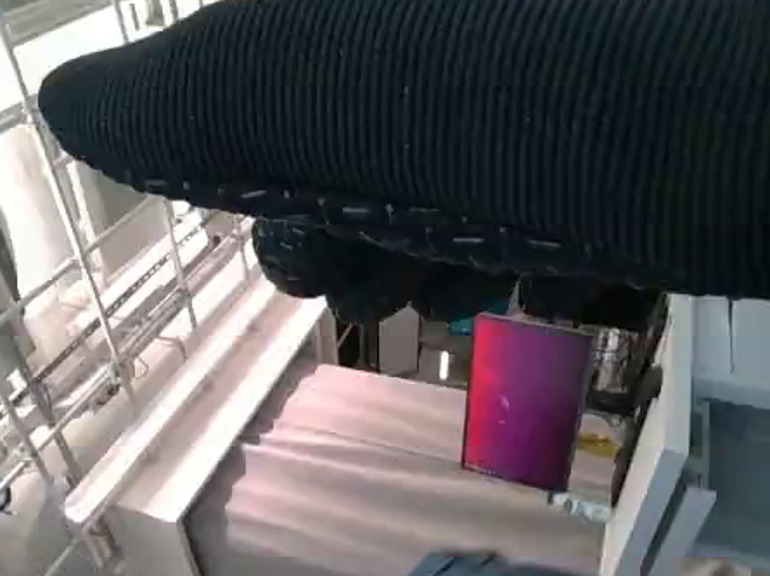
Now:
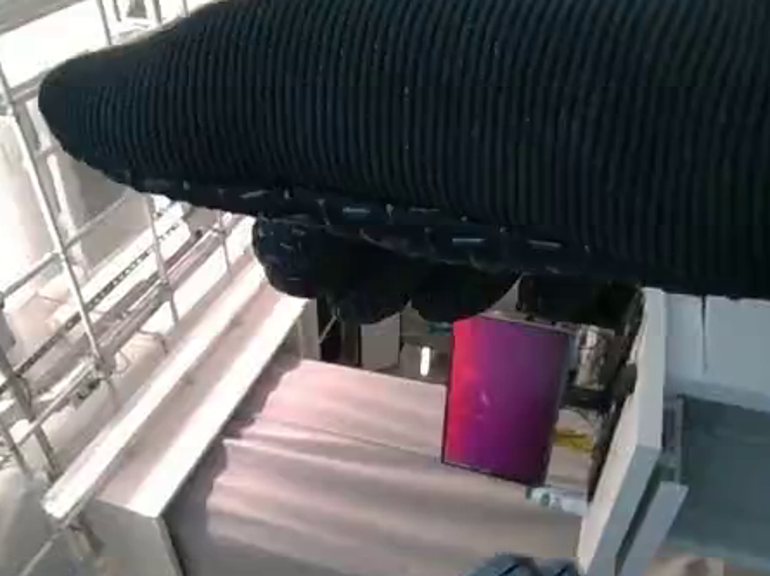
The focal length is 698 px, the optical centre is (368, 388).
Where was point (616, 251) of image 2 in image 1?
on the gripper
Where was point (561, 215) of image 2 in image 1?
on the gripper
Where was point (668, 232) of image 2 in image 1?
on the gripper
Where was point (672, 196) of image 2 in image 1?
on the gripper
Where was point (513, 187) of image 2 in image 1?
on the gripper
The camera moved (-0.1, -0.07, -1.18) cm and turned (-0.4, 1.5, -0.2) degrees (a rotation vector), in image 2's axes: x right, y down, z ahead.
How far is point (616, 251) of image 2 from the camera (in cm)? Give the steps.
In image 1: it moves with the camera, so can't triangulate
Depth ~ 7.0 cm
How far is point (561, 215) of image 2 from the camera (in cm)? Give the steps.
In image 1: it moves with the camera, so can't triangulate
Depth ~ 6.9 cm
